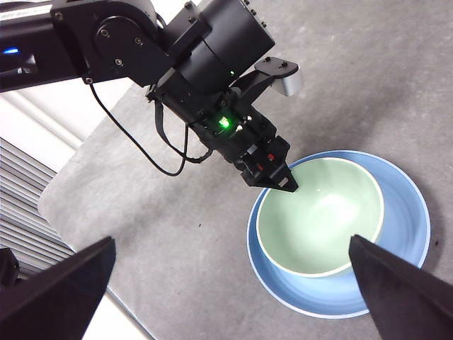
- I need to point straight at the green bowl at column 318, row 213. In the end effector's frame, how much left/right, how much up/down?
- 0.104 m to the right, 0.117 m down
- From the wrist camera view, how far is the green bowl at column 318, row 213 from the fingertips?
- 0.283 m
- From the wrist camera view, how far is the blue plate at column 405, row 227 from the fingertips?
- 0.285 m
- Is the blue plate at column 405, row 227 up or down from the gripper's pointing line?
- down
